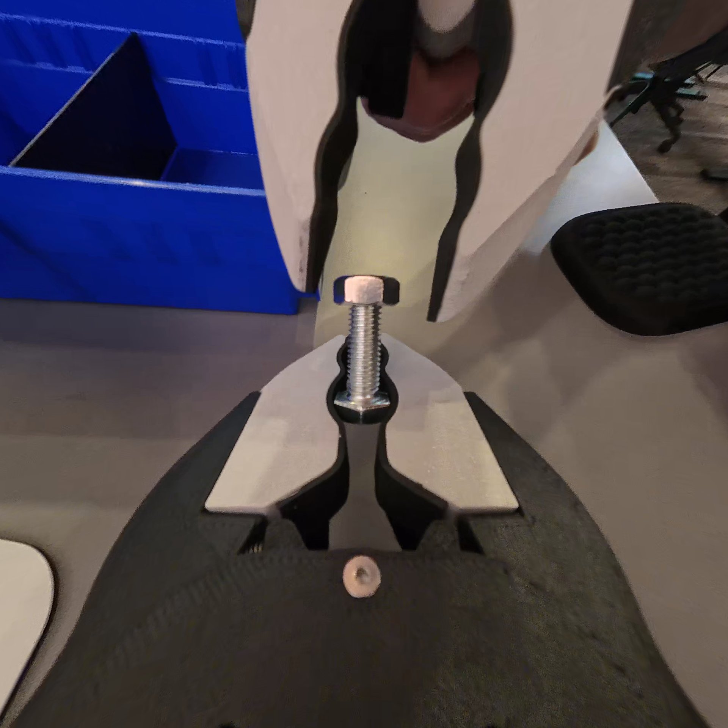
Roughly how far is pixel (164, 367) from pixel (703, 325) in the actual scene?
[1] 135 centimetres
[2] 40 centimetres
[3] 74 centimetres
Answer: 2
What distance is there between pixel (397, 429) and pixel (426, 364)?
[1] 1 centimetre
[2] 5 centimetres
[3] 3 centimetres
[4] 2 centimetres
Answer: 3
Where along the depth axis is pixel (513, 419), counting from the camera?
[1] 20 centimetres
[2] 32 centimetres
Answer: 1
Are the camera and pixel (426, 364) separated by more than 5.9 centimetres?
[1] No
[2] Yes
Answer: 2
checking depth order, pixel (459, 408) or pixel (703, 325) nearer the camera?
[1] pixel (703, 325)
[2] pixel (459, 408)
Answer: 2
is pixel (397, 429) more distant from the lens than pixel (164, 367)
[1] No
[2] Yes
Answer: 1
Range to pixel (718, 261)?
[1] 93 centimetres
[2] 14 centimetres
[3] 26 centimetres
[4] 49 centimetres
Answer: 3
